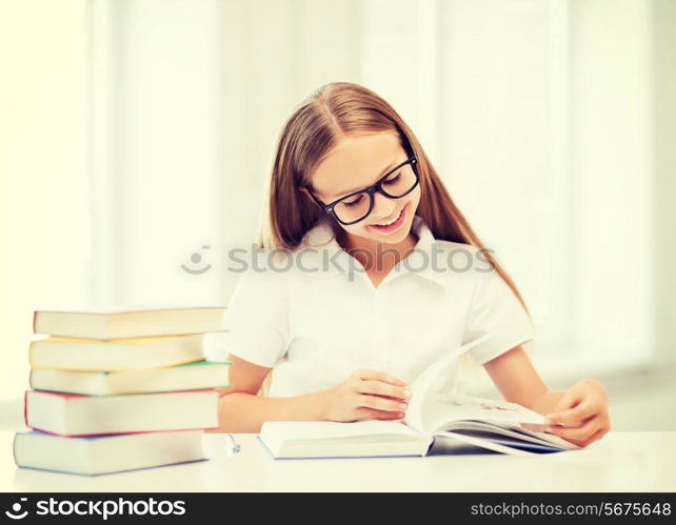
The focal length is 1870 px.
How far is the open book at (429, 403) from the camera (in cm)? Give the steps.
Edges: (271, 455), (578, 447)
Real size ≈ 35.5 cm
Apparent size = √((578 − 271)² + (455 − 447)²) = 307 px
Distance = focal length × real size ÷ apparent size = 1870 × 35.5 ÷ 307 = 216.2 cm
